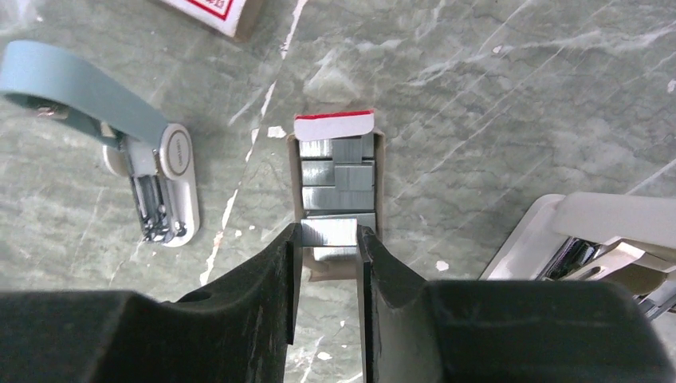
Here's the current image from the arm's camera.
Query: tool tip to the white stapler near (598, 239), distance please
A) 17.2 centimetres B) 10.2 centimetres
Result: B
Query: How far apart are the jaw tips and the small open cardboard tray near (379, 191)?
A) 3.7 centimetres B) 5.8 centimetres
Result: A
